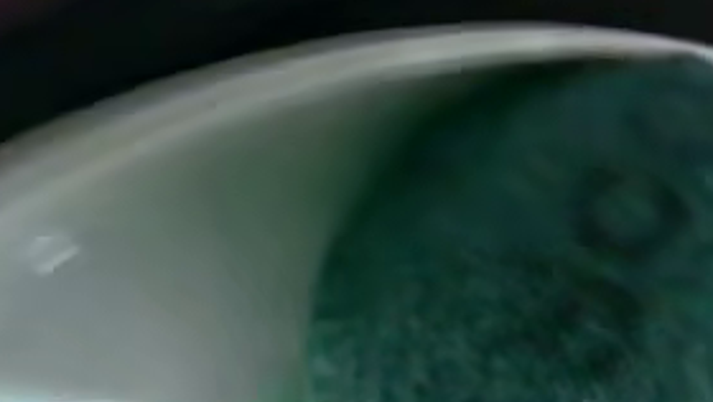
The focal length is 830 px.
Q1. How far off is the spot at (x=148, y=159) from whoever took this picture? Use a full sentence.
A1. Looking through the camera, the spot at (x=148, y=159) is about 87 millimeters away.

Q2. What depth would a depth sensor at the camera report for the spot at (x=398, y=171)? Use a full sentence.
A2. From the lens, the spot at (x=398, y=171) is about 94 millimeters away.

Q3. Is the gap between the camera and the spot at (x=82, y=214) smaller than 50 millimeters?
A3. No

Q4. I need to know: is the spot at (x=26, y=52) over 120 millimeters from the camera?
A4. No

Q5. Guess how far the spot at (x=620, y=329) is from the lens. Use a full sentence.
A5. The distance between the lens and the spot at (x=620, y=329) is 89 millimeters.

